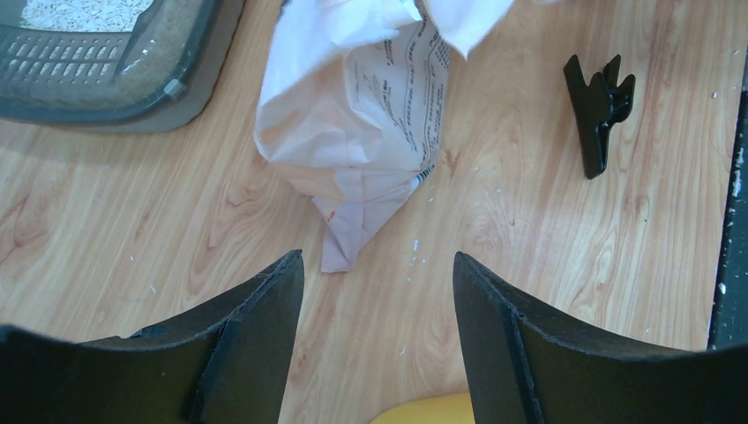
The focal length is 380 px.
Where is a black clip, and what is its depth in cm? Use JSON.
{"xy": [601, 101], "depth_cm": 27.2}
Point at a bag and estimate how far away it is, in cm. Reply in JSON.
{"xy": [351, 105], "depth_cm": 17.8}
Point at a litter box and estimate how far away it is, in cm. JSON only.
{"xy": [110, 64], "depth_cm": 28.0}
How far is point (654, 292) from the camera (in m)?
0.271
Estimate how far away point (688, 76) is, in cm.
30.6
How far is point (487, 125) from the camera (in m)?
0.315
